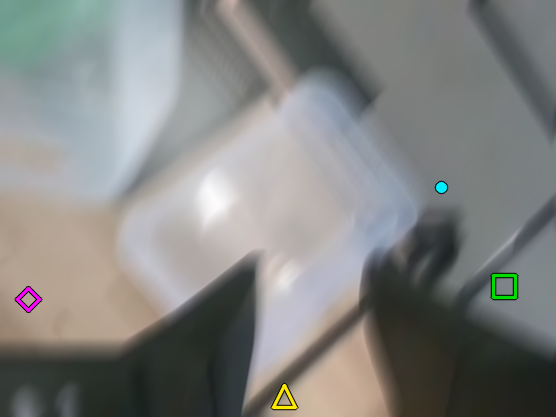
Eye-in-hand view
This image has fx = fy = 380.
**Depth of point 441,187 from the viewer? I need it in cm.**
147.5

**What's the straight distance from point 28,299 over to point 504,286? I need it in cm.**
167.6

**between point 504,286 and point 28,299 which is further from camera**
point 504,286

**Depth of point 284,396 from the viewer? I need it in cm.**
41.1

